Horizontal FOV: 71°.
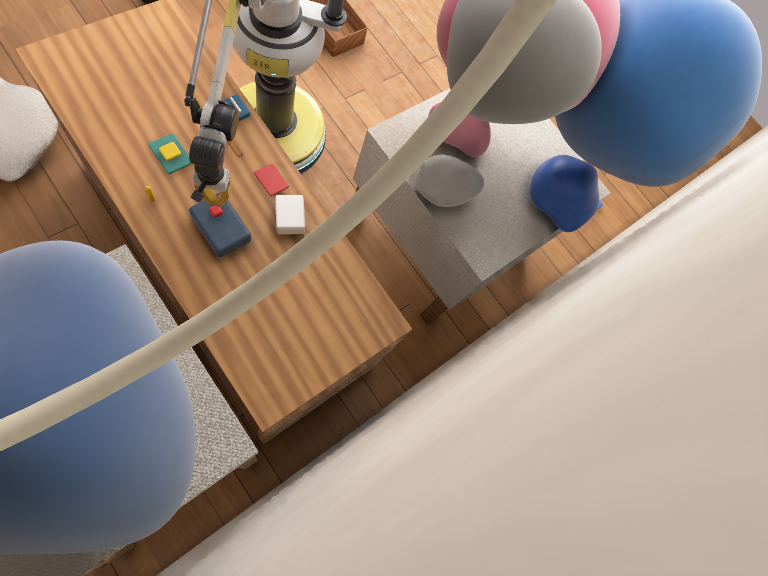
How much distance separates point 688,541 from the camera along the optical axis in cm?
13.0

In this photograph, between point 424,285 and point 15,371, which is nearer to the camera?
point 15,371

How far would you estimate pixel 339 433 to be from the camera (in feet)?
7.477

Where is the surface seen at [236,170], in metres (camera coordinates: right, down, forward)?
(-0.492, -0.392, 1.783)

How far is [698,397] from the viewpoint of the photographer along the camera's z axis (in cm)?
20.4

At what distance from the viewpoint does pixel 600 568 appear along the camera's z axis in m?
0.144

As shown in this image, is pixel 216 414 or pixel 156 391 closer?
pixel 156 391

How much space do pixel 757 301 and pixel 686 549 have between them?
186 millimetres

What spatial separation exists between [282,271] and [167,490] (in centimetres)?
62.7

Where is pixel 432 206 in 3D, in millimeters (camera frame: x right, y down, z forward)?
(174, -293, 1918)

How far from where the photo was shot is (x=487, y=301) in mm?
2625

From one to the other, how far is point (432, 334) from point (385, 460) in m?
1.874

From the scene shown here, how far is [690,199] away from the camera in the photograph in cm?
146.5

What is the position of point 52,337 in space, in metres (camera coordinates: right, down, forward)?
(-0.434, 0.065, 0.700)

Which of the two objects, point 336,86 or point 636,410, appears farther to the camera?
point 336,86

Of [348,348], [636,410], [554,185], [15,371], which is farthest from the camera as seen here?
[554,185]

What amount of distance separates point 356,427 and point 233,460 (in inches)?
44.93

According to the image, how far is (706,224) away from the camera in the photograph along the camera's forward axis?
69.6 centimetres

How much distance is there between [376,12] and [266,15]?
5.101 ft

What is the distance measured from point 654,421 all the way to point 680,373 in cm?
4.4

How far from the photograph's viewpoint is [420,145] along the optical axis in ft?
0.963

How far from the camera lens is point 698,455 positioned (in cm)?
16.4

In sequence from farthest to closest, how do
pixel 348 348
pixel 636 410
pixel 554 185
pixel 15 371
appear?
pixel 554 185
pixel 348 348
pixel 15 371
pixel 636 410
